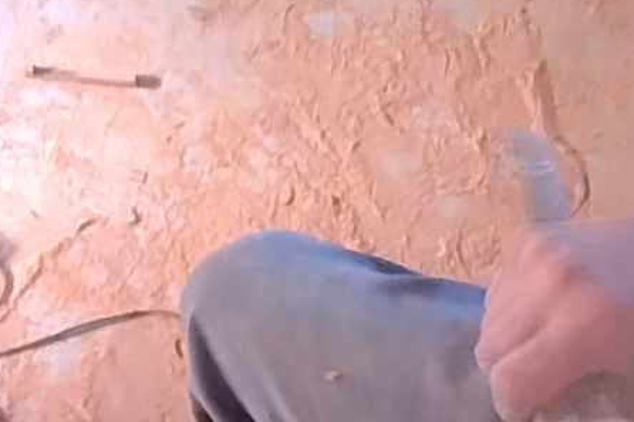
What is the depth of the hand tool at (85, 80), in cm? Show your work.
Opposite edges: (28, 73), (161, 84)
Real size parallel to the image plane ≈ 24.7 cm
Apparent size = √((161 − 28)² + (84 − 73)²) = 133 px
Focal length ≈ 820 px
Distance from the camera = focal length × real size / apparent size = 820 × 24.7 / 133 = 152.3 cm
